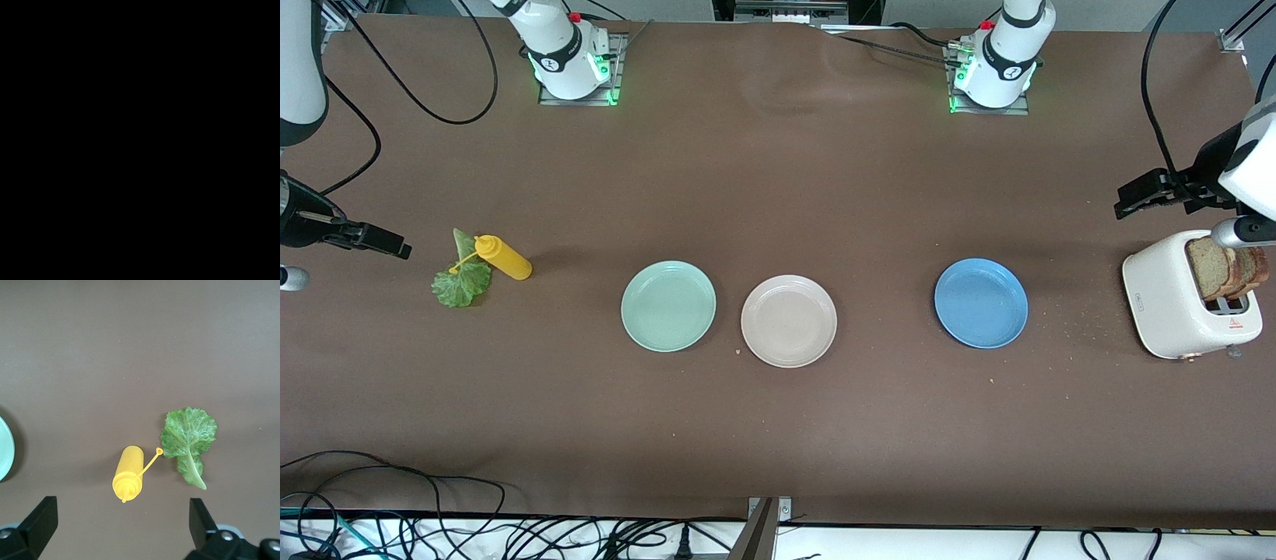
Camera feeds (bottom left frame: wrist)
Input: Distance the end effector must still advance to draw even with the lettuce at [188, 434] in mm? Number only.
Output: 297
Input: Operator question: is the lettuce at [188, 434] to the gripper's left in this view? Yes or no?
Output: No
